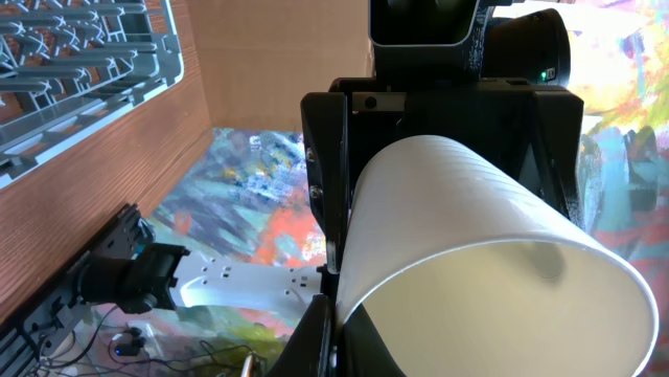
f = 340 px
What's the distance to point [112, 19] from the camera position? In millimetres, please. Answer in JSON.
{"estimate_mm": 520}
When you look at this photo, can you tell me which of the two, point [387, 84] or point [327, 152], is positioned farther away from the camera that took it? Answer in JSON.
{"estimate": "point [387, 84]"}
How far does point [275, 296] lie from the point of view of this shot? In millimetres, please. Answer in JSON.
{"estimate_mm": 433}
